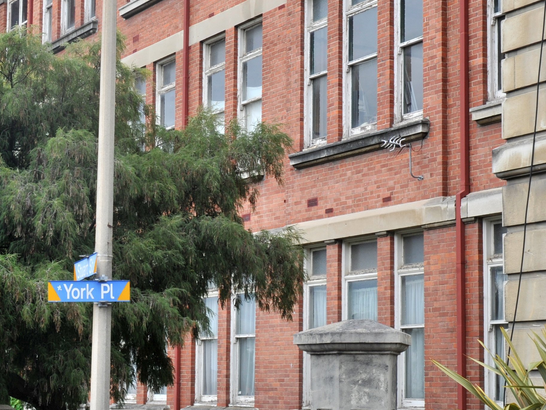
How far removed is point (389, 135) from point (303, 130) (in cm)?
211

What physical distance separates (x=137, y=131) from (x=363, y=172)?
14.0ft

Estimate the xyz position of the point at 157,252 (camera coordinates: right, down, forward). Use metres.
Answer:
(-1.16, 0.48, 12.17)

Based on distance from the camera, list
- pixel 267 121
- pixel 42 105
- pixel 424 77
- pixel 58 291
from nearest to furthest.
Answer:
pixel 58 291
pixel 42 105
pixel 424 77
pixel 267 121

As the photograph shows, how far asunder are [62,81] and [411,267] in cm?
554

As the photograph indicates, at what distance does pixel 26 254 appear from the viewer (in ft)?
40.0

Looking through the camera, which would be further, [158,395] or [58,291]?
[158,395]

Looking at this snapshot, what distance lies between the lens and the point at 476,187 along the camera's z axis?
600 inches

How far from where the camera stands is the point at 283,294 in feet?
46.6

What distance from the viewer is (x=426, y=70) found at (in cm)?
1593

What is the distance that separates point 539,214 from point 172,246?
3.69 metres

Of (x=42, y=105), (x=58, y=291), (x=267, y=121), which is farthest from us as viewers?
(x=267, y=121)

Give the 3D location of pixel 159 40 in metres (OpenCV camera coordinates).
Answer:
(-2.02, -2.93, 21.63)

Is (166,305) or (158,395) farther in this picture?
(158,395)

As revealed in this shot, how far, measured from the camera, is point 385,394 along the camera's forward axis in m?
8.30

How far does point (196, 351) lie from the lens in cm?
2022

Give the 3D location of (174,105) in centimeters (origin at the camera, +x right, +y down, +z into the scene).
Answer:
(-176, -176, 2151)

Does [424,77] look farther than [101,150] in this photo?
Yes

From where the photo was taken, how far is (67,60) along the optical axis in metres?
13.4

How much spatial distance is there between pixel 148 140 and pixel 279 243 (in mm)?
1919

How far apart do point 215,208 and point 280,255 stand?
3.10ft

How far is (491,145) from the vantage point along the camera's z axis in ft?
49.1

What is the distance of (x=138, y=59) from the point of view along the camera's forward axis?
22004 mm
